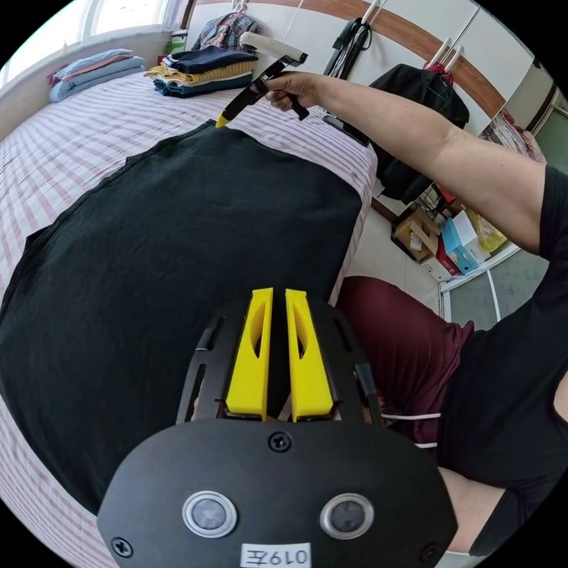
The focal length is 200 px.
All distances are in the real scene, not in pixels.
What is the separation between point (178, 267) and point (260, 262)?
5.10 inches

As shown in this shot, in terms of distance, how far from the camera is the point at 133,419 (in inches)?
6.38

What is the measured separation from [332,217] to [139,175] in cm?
44.6

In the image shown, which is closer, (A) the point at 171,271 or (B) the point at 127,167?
(A) the point at 171,271

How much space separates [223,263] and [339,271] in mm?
211

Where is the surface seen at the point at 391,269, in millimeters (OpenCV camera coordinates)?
(1174, -160, 1950)

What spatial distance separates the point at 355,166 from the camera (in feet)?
2.205

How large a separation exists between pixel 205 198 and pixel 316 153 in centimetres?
48.7

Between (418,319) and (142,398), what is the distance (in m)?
0.580

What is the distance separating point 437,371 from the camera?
36.9 cm

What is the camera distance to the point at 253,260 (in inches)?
12.28

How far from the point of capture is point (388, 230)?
2246mm

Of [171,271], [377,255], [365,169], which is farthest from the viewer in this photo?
[377,255]

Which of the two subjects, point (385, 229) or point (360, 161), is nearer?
point (360, 161)

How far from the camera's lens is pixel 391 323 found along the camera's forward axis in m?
0.419

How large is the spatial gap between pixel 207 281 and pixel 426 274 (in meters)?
2.758

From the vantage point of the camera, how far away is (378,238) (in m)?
2.083

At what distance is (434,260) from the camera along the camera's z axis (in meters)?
2.000

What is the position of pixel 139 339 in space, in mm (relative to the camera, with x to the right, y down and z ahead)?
(-192, 72, 210)

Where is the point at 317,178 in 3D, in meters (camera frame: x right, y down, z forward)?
(0.089, -0.272, 0.461)

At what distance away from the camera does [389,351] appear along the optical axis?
1.362 feet

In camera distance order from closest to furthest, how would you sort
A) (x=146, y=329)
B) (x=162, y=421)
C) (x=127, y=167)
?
1. (x=162, y=421)
2. (x=146, y=329)
3. (x=127, y=167)

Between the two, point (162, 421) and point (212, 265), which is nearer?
point (162, 421)
